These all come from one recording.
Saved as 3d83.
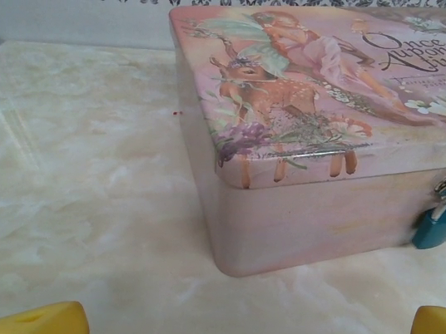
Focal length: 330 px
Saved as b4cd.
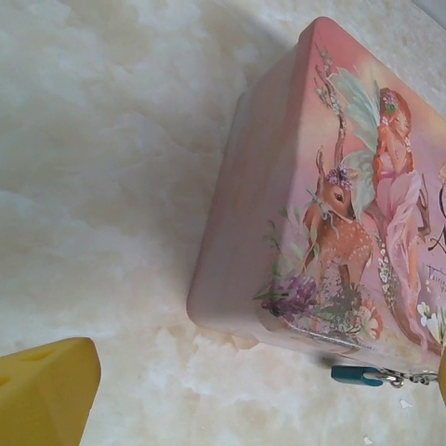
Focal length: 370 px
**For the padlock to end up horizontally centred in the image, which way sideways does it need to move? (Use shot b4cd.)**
Left.

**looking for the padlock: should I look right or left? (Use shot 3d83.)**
Right.

